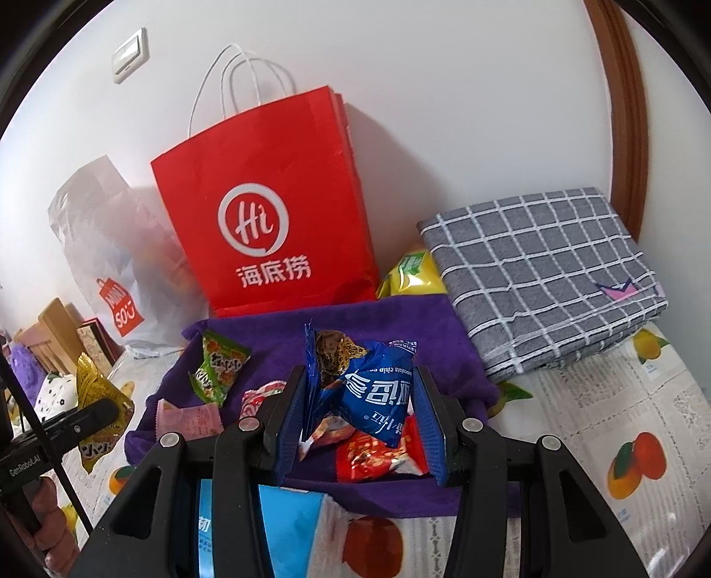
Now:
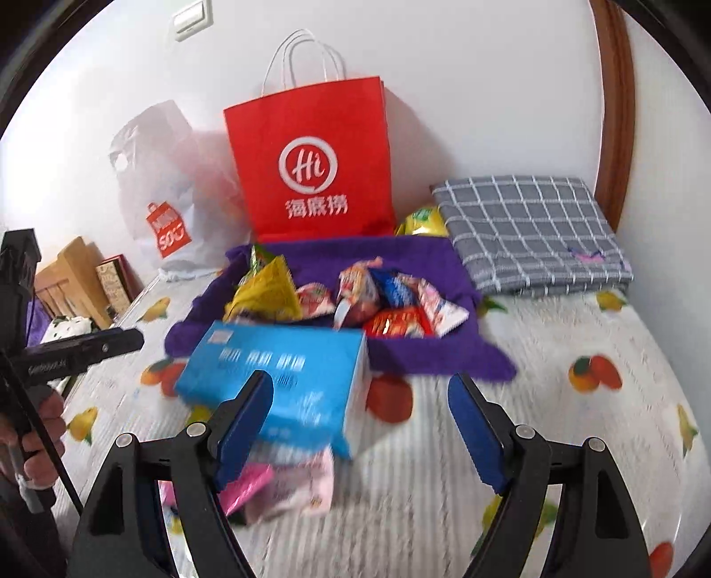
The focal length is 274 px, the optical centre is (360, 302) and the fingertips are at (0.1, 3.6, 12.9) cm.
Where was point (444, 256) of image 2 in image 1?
[443, 320]
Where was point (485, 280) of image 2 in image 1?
[502, 361]
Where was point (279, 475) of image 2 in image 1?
out of view
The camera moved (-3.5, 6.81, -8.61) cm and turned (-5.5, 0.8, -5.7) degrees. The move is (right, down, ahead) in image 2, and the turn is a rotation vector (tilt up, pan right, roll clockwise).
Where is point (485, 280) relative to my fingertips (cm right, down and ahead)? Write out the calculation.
In image 1: (502, 361)
Lens distortion: too large to triangulate
Estimated depth ≈ 30.2 cm
Right of the camera ≈ 14.9 cm
Down from the camera ≈ -2.6 cm
From the fingertips = (right, down, depth) - fingertips = (14.9, -2.6, 30.2) - (0.1, 3.6, 12.9) = (14.8, -6.2, 17.3) cm
Is that point where the fingertips would close? no
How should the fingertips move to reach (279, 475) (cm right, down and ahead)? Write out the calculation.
In image 1: out of view, so can't triangulate
Estimated depth ≈ 16.7 cm
Right of the camera ≈ -6.0 cm
Down from the camera ≈ 12.8 cm
From the fingertips = (right, down, depth) - fingertips = (-6.0, 12.8, 16.7) - (0.1, 3.6, 12.9) = (-6.1, 9.2, 3.8) cm
Is that point where the fingertips would close? no
